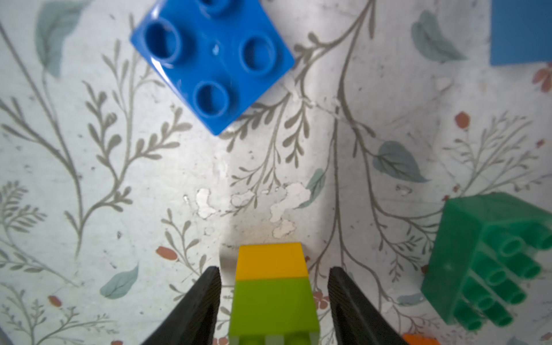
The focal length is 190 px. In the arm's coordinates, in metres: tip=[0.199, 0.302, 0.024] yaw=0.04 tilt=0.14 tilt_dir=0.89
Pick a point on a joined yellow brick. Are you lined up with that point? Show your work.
Joined yellow brick: at (272, 259)
Where the gripper would land: (273, 261)
Error right in the image ≈ -0.002 m
Error up in the image ≈ 0.011 m
Image right, in the arm's axes = (cos(yaw), sin(yaw)) = (cos(0.04), sin(0.04)) = (0.999, 0.040)
Image up, in the arm's axes = (-sin(yaw), cos(yaw)) = (-0.040, 0.999)
Move = error right × image right + error up × image up = -0.002 × (0.999, 0.040) + 0.011 × (-0.040, 0.999) = (-0.002, 0.011) m
New position = tip + move = (0.199, 0.302) + (-0.002, 0.011) = (0.197, 0.313) m
Distance to move = √((-0.002)² + 0.011²) = 0.011 m
Lined up (within 0.02 m)? 0.011 < 0.02, so yes
